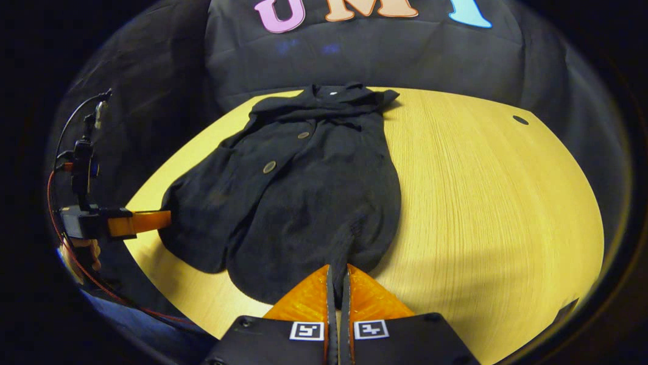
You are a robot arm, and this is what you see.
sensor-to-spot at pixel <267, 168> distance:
10.6 in.
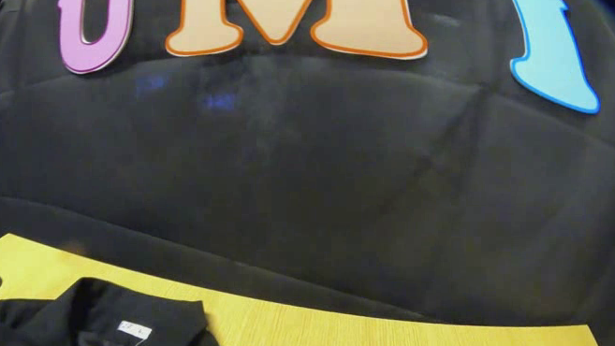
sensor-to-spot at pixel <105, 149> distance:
18.5 in.
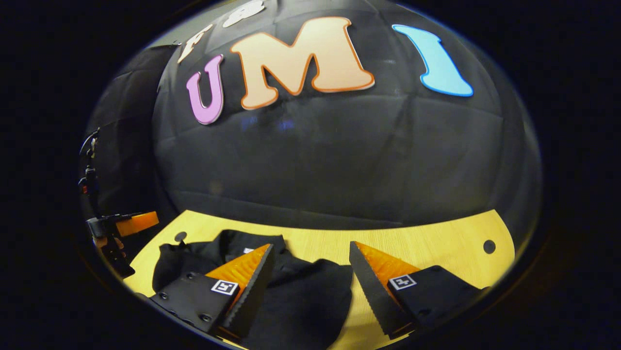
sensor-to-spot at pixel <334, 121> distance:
13.5 in.
